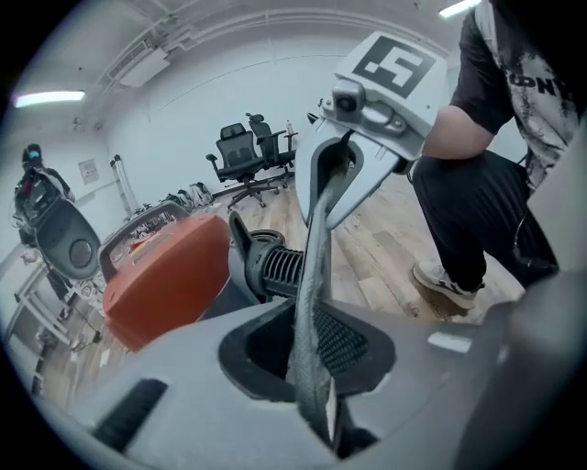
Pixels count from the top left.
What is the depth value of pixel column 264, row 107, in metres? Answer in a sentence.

From the viewpoint of this photo, pixel column 264, row 107 is 1.741 m away.

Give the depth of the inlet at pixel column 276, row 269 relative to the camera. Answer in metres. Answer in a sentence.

Relative to the camera, the inlet at pixel column 276, row 269 sits at a depth of 0.126 m.

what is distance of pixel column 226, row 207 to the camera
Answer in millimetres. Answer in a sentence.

The camera is separated from pixel column 226, row 207 by 1696 mm.

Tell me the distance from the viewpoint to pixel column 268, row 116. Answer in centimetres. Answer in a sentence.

Seen from the camera, pixel column 268, row 116 lies at a depth of 182.1 cm.

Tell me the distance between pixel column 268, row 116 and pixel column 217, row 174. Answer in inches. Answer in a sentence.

In the real scene, pixel column 268, row 116 and pixel column 217, row 174 are separated by 58.9 in, point to point.

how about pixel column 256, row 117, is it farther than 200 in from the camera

No.

